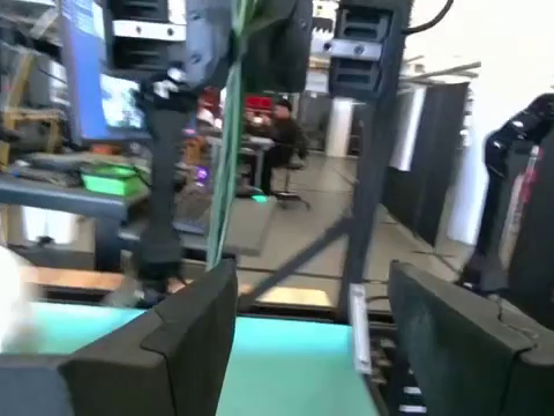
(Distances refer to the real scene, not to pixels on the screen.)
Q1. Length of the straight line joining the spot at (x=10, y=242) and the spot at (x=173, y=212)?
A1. 293.6 cm

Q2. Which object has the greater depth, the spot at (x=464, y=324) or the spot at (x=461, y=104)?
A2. the spot at (x=461, y=104)

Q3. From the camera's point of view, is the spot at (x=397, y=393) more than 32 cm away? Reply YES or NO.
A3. YES

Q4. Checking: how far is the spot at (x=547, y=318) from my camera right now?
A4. 233.2 cm

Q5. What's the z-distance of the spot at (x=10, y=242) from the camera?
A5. 288.5 cm

